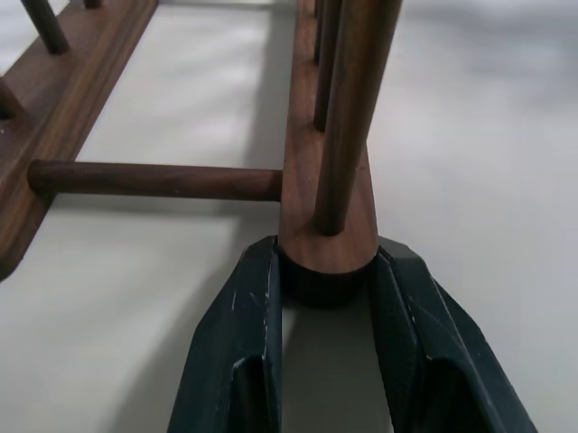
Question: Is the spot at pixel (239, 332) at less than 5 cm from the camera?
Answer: No

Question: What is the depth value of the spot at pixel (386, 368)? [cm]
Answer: 7.3 cm

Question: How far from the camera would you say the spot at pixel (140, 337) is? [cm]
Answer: 9.3 cm

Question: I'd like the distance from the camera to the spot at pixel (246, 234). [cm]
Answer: 11.4 cm

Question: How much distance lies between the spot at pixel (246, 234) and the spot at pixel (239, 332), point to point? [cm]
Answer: 5.3 cm

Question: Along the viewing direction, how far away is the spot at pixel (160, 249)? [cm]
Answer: 11.1 cm

